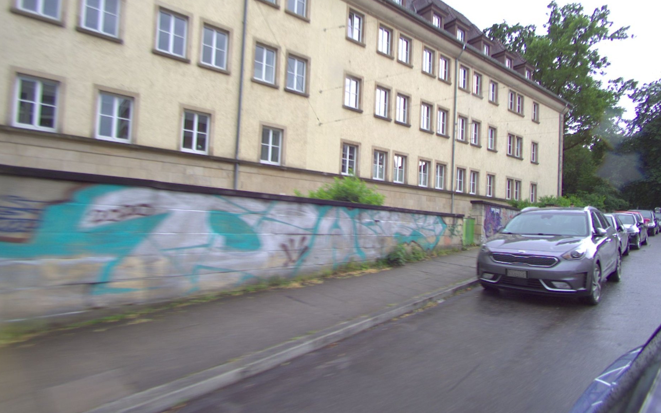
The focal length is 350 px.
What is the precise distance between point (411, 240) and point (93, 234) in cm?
696

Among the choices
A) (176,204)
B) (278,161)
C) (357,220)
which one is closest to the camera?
(176,204)

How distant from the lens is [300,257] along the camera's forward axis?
6.28 m

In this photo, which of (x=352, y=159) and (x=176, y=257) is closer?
(x=176, y=257)

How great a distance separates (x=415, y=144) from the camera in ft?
77.5

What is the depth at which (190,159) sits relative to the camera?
14.9 metres

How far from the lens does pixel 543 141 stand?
3455 centimetres

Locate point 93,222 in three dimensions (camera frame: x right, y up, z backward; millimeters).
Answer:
(-2703, -173, -3965)

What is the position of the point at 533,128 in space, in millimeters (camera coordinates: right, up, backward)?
(18918, 6984, -33395)

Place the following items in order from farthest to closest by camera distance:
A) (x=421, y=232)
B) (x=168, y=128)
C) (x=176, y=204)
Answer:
1. (x=168, y=128)
2. (x=421, y=232)
3. (x=176, y=204)

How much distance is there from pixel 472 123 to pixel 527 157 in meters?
8.97

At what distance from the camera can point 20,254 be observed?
3.51 meters

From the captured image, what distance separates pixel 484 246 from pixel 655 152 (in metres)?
55.2

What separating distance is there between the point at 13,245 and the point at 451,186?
25.6 m

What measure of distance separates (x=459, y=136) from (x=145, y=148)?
2146cm

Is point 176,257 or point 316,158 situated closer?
point 176,257

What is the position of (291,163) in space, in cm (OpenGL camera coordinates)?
(-199, 213, -1799)

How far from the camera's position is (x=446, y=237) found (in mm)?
10509

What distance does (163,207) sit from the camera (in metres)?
4.53

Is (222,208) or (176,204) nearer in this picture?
(176,204)

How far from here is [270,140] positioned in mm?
17537

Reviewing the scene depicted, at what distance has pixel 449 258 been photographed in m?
9.44

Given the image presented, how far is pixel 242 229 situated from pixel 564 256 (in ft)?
16.2
